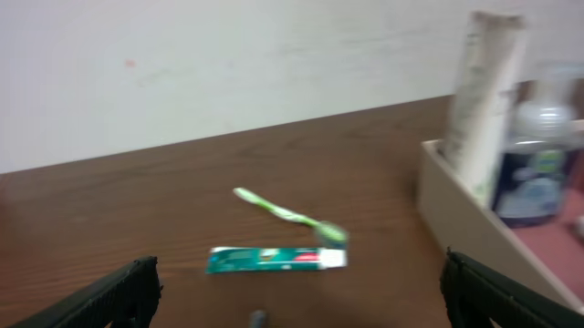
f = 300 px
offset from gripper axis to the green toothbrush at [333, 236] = Right: 41mm; down: 132mm
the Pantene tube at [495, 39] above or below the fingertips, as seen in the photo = Above
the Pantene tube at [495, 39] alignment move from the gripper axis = Right: 148mm; up: 60mm
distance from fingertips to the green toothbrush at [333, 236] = 223mm
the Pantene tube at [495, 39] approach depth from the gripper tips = 163mm
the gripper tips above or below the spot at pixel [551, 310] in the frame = Above
